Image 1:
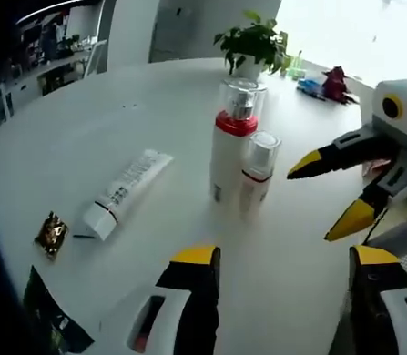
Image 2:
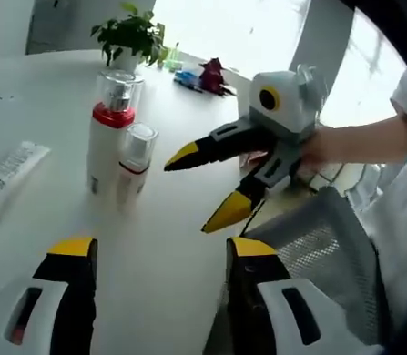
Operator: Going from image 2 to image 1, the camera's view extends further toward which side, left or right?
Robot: left
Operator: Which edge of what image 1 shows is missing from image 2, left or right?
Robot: left
